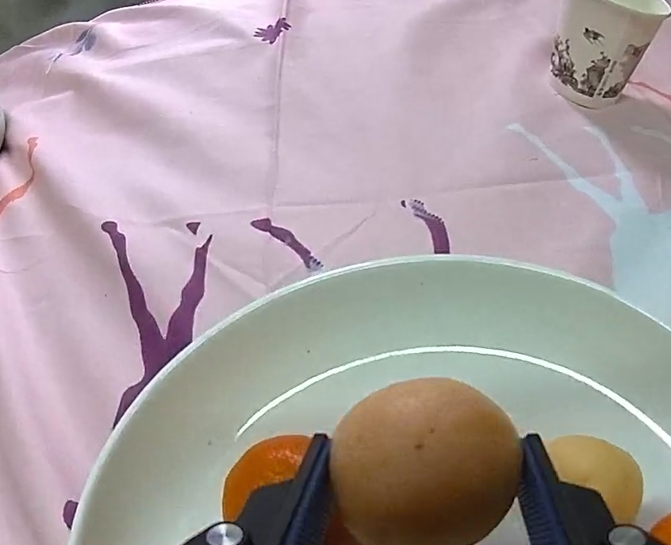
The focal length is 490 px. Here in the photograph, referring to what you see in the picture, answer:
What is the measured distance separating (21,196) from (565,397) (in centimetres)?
34.6

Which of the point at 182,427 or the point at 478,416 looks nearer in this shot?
the point at 478,416

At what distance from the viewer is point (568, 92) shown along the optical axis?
280 mm

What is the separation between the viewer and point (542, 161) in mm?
249

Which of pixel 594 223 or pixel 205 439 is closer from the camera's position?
pixel 205 439

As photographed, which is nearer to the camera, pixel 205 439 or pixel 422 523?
pixel 422 523

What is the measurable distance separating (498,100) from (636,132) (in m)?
0.092

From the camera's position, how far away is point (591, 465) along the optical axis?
11.9 centimetres

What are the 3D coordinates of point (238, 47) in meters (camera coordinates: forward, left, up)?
(0.347, 0.081, 0.174)

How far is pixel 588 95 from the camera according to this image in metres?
0.273

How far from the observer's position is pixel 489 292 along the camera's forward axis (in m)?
0.171

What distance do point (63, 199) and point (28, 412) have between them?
5.39 inches

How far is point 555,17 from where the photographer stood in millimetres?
347

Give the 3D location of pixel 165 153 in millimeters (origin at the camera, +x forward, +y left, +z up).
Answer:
(285, 107, 74)

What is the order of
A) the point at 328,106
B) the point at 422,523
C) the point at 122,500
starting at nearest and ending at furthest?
the point at 422,523, the point at 122,500, the point at 328,106

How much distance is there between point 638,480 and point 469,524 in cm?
7.0

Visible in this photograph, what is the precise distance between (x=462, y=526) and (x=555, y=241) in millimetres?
162

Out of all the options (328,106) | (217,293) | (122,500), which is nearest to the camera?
(122,500)

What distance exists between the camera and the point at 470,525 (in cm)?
9.3

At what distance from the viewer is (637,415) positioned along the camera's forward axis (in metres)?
0.150

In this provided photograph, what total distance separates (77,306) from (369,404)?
0.184 m

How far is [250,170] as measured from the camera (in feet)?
0.876

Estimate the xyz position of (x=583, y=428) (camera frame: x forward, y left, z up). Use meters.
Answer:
(0.153, -0.089, -0.056)
